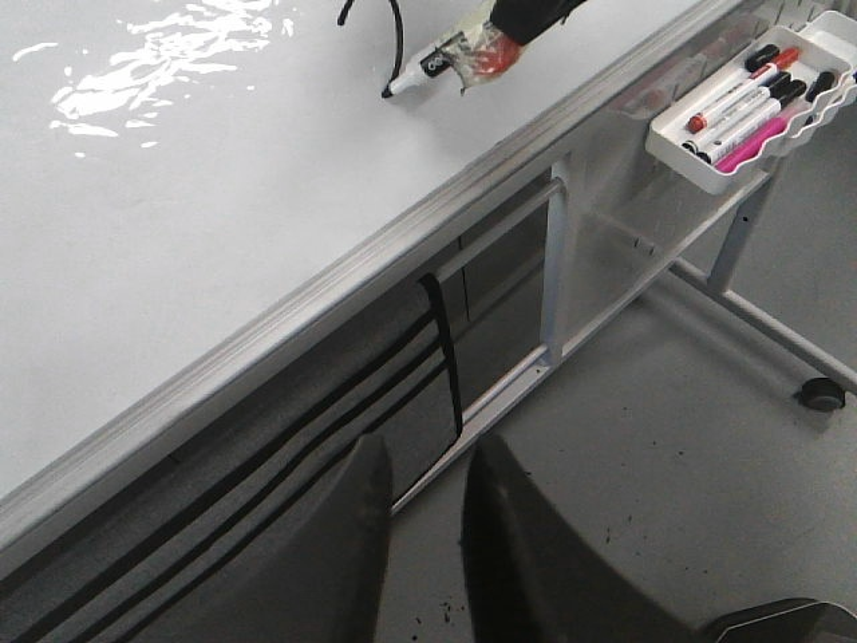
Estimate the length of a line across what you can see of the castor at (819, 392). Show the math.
Real span ≈ 6.1 cm
Edge pixels: (819, 377), (819, 411)
Span in the image = 411 - 377 = 34 px
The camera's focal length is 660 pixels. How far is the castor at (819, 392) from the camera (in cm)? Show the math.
Distance from the camera = focal length * real span / span in the image = 660 * 6.1 / 34 = 118.4 cm
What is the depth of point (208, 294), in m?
0.320
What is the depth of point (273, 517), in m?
0.513
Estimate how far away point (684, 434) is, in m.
1.152
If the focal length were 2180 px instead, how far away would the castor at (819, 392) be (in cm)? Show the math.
Distance from the camera = focal length * real span / span in the image = 2180 * 6.1 / 34 = 391.1 cm
